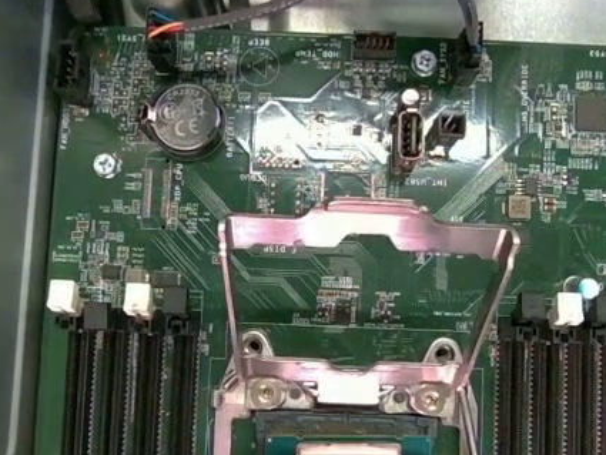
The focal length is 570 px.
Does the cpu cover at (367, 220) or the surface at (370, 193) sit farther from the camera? The farther one is the surface at (370, 193).
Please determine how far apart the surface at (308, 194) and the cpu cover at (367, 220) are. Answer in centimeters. My estimate is 6.0 cm.
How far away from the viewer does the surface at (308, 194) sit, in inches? The depth is 6.7 in.
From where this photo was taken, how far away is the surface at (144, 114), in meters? The camera is 0.168 m from the surface at (144, 114).
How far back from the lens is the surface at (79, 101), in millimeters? The depth is 176 mm.
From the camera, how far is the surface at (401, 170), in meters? Depth: 0.171 m.
